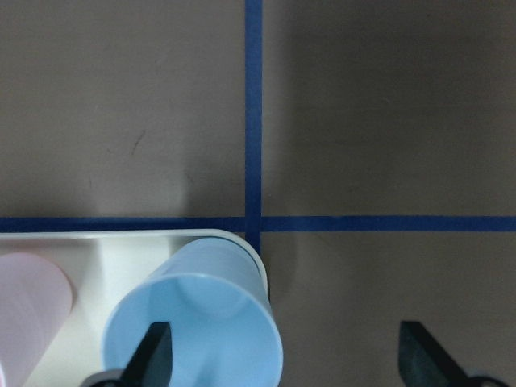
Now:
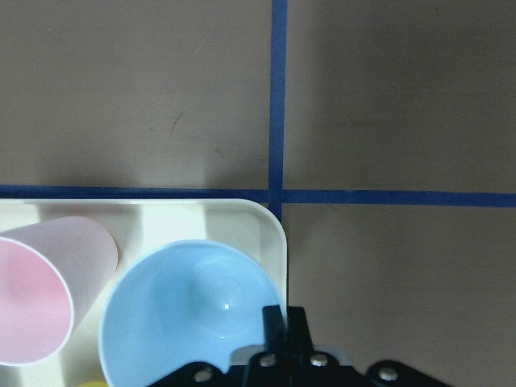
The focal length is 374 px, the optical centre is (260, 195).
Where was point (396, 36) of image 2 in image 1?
[384, 45]
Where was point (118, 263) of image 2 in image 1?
[73, 305]
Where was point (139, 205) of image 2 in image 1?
[96, 239]
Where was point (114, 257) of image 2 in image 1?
[66, 299]
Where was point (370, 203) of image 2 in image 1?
[359, 230]
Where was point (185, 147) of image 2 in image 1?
[148, 170]
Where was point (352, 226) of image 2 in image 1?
[340, 255]
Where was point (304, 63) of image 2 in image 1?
[282, 75]
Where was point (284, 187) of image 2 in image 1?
[263, 214]
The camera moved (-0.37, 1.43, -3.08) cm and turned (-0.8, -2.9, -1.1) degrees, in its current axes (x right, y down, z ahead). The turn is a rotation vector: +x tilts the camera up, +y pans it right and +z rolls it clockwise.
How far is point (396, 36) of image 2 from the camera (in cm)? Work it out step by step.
In image 1: (384, 45)
Lens distortion: small
Corrected for the turn = (384, 45) rotated by (0.8, 2.9, 1.1) degrees = (409, 39)
Shift in x = 409 − 396 = 13 px
Pixels from centre = 409 − 260 = 149 px
Depth = (focal length × move right − pixels from centre × move ahead) / shift = (374 × (-0.37) − 149 × (-3.08)) / 13 = (-138.38 − (-458.92)) / 13 = 320.54 / 13 = 24.7 cm
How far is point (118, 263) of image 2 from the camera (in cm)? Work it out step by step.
In image 1: (73, 305)
Lens distortion: small
Corrected for the turn = (73, 305) rotated by (0.8, 2.9, 1.1) degrees = (95, 294)
Shift in y = 294 − 263 = 31 px
Pixels from centre = 294 − 195 = 99 px
Depth = (focal length × move down − pixels from centre × move ahead) / shift = (374 × 1.43 − 99 × (-3.08)) / 31 = (534.82 − (-304.92)) / 31 = 839.74 / 31 = 27.1 cm
